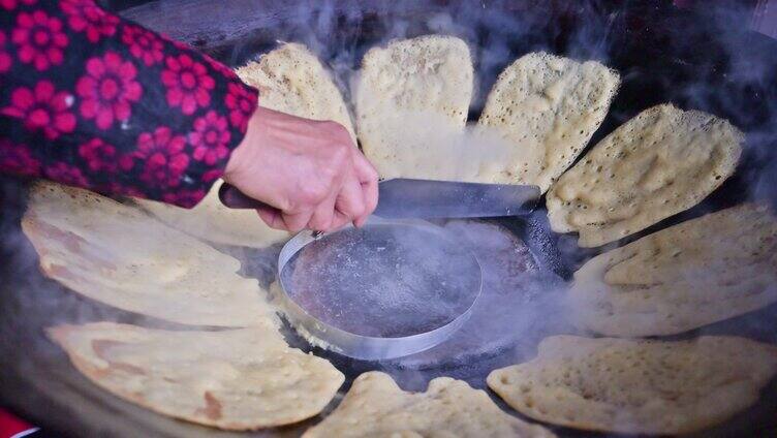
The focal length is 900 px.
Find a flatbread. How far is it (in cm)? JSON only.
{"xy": [205, 372], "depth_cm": 56.8}
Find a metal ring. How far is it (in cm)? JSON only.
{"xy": [359, 340], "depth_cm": 65.1}
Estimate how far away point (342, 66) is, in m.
0.84
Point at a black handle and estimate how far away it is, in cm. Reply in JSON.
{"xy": [240, 198], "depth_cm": 61.1}
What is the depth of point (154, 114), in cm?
50.0
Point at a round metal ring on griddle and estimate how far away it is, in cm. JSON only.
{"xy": [379, 286], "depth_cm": 72.4}
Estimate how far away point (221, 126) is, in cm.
51.6
